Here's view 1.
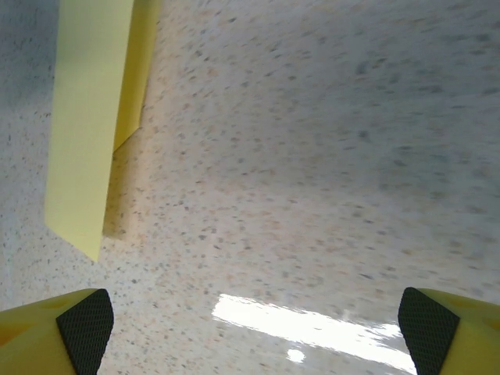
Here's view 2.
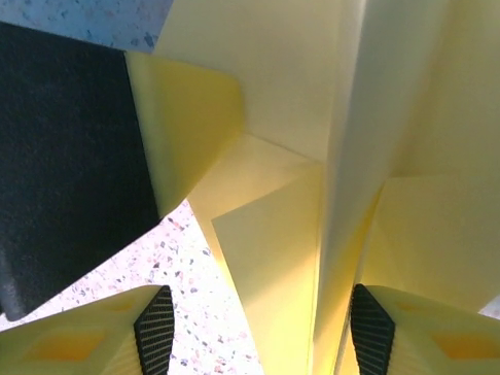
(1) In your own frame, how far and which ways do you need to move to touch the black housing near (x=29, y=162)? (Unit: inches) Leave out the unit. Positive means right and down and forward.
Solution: -1.7, -1.5, -0.2
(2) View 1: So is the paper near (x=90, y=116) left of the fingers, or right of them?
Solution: left
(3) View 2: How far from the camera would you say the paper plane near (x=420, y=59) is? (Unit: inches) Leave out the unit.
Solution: 4.1
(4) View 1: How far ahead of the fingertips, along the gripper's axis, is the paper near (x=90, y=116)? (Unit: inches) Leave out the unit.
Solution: 6.2
